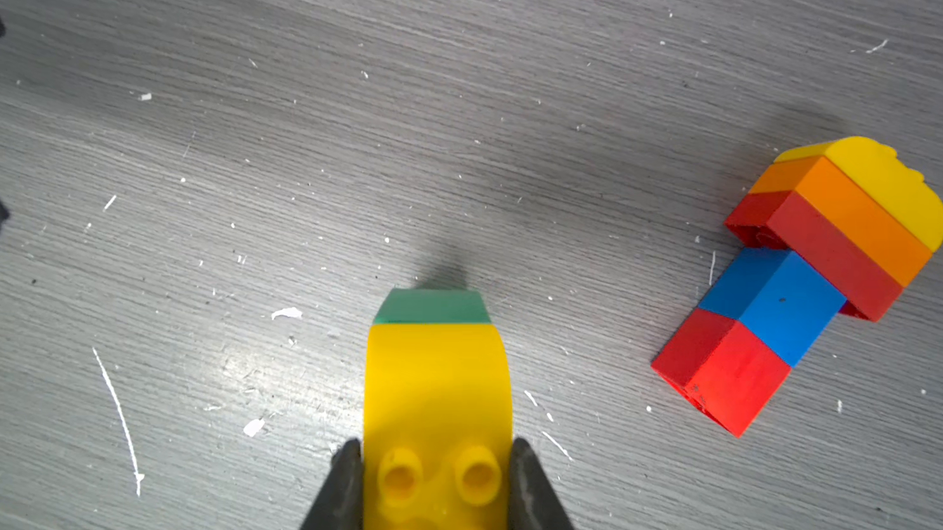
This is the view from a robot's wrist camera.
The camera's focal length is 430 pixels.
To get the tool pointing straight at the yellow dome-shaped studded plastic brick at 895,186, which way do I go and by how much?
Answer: Just 19.2 centimeters to the right and 1.8 centimeters up.
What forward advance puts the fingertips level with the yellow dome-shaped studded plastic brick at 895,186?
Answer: Something like 10.7 centimeters.
